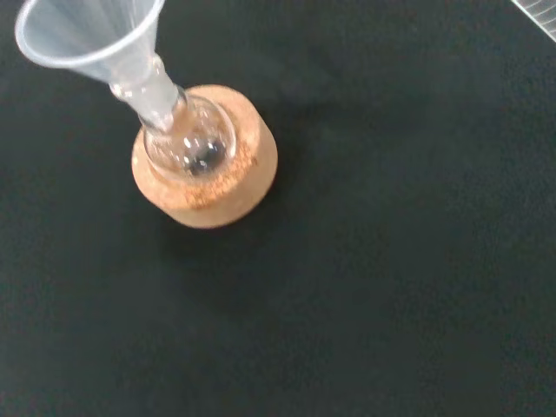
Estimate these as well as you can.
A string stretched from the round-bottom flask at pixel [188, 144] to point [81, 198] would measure 110 mm.
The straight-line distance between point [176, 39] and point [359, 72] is 135 mm.
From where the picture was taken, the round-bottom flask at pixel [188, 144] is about 269 mm away.
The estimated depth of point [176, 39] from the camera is 368 mm.
